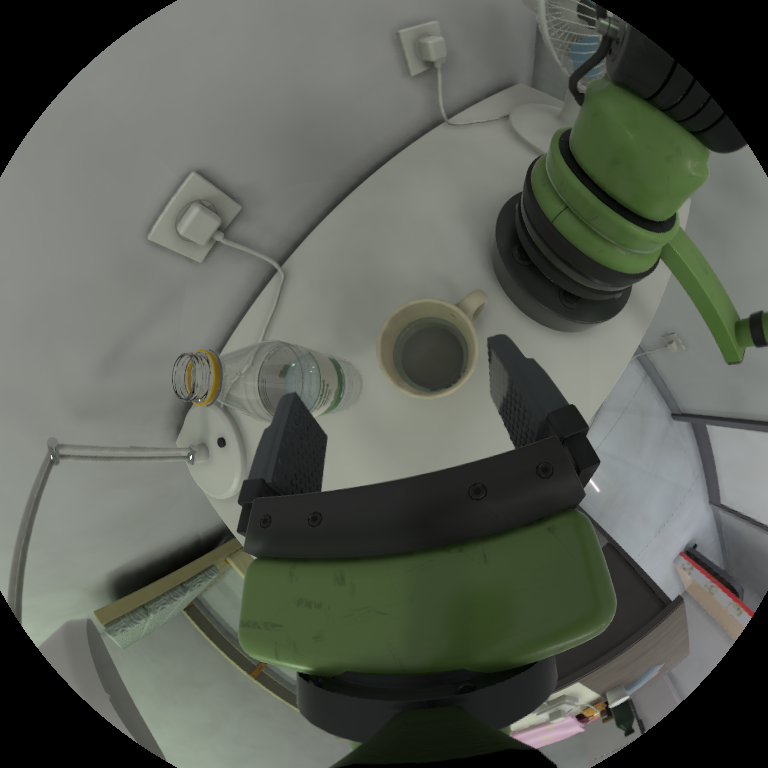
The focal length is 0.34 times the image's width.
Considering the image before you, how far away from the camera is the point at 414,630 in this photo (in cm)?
3.6

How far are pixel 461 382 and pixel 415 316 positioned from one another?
0.256 feet

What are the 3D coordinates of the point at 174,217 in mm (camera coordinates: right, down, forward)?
(-215, -171, 170)

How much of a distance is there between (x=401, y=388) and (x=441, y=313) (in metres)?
0.076

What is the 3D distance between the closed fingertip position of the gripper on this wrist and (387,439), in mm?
179

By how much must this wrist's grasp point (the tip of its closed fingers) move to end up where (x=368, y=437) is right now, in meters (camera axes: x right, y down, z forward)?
(-0.025, 0.058, 0.175)

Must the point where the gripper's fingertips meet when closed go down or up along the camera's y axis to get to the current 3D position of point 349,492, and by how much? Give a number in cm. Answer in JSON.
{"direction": "down", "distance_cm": 2.5}

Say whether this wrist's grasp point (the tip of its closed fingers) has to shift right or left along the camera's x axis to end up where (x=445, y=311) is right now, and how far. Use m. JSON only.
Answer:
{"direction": "right", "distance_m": 0.044}

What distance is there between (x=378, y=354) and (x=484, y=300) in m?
0.101

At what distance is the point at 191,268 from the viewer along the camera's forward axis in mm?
240

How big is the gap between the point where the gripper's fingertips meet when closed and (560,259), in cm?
17.6

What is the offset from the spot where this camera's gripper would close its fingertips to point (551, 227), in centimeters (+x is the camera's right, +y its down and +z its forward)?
(11.8, -12.2, 1.3)

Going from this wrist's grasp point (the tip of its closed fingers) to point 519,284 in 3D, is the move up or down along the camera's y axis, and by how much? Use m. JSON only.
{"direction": "up", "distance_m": 0.103}

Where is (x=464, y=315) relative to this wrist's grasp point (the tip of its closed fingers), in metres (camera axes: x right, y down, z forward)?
(0.054, -0.057, 0.058)

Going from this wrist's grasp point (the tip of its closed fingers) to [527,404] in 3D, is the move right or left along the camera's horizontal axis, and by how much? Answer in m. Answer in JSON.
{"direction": "right", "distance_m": 0.042}

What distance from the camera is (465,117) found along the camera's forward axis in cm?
27.7

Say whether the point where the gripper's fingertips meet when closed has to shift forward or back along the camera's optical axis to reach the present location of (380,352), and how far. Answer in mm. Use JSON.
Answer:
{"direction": "forward", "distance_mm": 75}

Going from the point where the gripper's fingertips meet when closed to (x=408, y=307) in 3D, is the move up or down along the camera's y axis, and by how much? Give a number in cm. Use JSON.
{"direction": "up", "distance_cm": 6.6}

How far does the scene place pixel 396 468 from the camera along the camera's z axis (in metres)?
0.296

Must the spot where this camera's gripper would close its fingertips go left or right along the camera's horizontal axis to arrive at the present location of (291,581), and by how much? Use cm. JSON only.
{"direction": "left", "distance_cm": 3.0}
